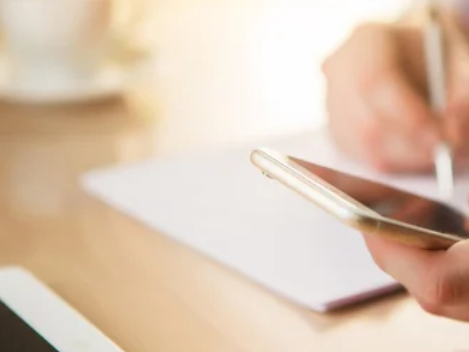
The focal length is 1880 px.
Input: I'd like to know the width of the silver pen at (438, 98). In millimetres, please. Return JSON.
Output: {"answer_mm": 10}
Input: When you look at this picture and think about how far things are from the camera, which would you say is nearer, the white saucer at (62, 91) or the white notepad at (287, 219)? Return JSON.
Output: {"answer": "white notepad"}
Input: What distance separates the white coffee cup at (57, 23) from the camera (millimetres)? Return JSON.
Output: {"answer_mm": 1250}
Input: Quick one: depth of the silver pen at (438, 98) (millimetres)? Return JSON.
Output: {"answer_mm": 1181}
